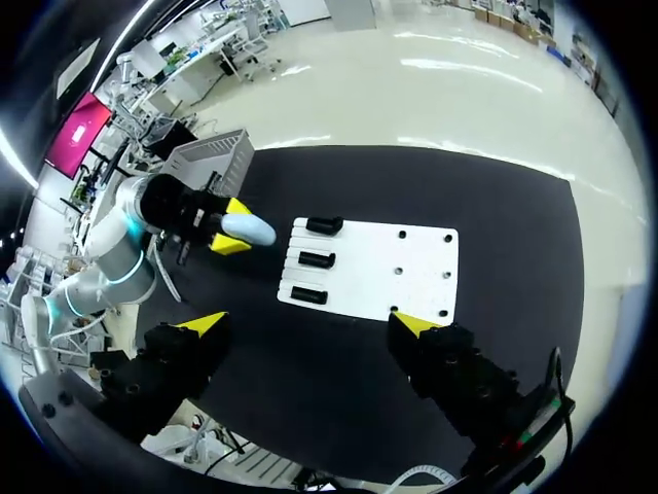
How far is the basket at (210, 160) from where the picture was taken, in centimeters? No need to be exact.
59 cm
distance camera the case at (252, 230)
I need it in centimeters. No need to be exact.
20 cm
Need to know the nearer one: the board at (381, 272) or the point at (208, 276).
the board at (381, 272)
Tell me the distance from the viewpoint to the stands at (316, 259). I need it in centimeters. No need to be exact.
35 cm
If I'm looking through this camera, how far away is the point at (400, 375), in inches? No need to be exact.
11 in
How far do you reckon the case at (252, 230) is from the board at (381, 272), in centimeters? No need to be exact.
22 cm
